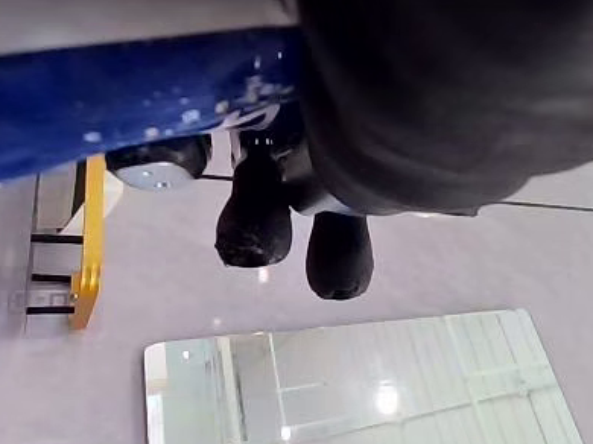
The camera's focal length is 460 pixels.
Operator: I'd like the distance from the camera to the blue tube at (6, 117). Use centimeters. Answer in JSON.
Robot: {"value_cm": 5.7}
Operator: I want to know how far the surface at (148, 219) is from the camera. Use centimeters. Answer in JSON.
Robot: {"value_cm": 49.9}
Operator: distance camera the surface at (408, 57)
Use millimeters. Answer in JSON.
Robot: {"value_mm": 59}
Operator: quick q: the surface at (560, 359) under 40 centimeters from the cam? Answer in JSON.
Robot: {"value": false}
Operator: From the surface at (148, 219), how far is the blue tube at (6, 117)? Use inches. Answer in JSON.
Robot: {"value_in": 18.0}
